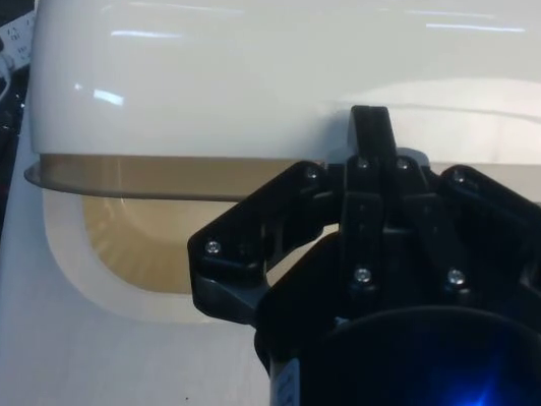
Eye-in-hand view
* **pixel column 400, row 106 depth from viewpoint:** 27.8 cm
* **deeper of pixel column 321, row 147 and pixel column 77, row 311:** pixel column 77, row 311
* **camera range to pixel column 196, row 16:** 26.8 cm
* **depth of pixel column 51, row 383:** 56.1 cm
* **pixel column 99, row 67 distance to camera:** 27.1 cm
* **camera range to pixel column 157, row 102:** 27.5 cm
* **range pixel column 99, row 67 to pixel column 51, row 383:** 38.6 cm
